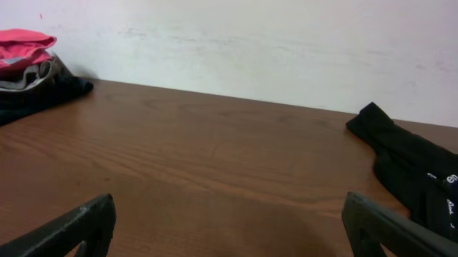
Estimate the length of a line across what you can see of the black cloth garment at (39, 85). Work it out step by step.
Real size ≈ 9.2 cm
Endpoints: (32, 66), (47, 108)
Size in the image = √((47 - 32)² + (108 - 66)²) = 45 px
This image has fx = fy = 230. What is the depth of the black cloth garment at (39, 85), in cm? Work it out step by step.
Distance from the camera = focal length × real size / size in the image = 230 × 9.2 / 45 = 47.0 cm
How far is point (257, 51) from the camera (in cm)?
56.3
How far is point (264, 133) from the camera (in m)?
0.475
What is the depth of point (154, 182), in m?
0.339
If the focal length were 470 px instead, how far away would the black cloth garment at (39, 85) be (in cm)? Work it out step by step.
Distance from the camera = focal length × real size / size in the image = 470 × 9.2 / 45 = 96.1 cm
